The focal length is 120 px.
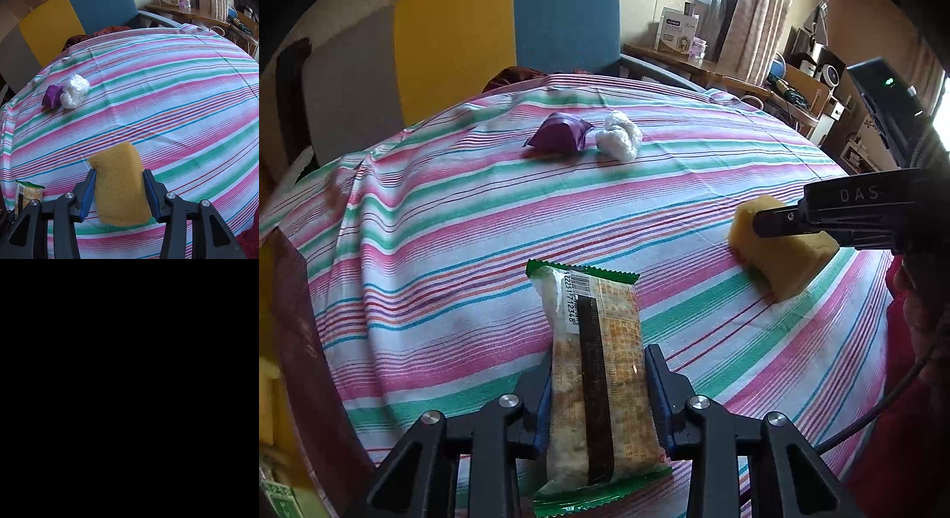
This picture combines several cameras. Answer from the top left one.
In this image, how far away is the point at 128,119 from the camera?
174 mm

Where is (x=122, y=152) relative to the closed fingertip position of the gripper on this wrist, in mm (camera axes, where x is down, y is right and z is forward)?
(-25, 2, -15)

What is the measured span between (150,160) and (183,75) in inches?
6.57

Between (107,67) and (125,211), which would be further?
(107,67)

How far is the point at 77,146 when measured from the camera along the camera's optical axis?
0.549 ft

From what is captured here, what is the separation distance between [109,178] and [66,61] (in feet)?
1.015

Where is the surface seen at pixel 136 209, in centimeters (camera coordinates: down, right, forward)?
(6.5, 0.7, 8.4)

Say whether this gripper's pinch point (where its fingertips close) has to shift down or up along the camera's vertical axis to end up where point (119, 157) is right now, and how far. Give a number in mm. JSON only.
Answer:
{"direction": "up", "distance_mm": 21}

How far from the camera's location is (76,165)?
15.4 cm

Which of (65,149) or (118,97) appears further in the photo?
(118,97)

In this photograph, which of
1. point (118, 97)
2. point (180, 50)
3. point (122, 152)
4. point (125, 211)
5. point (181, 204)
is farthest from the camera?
point (180, 50)

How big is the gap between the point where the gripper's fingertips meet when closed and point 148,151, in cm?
4.4

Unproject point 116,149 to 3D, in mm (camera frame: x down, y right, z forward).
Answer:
(19, -13, 113)

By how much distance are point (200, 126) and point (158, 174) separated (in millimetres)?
90

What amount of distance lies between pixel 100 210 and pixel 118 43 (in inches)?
14.33

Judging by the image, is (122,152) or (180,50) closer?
(122,152)

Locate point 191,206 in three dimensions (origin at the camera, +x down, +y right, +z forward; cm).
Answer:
(5.1, 4.4, 6.4)

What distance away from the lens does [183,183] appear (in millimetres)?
124

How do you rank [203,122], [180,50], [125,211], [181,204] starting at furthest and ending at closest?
[180,50] → [203,122] → [125,211] → [181,204]

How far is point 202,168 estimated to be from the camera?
0.126 metres

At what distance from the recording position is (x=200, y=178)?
0.121 m

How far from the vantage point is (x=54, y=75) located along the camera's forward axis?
25.2cm

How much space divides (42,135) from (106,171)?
0.169 meters

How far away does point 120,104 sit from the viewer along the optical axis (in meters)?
0.189

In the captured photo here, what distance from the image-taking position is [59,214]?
1.90 inches

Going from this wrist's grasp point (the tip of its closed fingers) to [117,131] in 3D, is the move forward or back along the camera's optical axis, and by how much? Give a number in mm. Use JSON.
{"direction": "forward", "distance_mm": 43}

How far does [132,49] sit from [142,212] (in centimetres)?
31.9
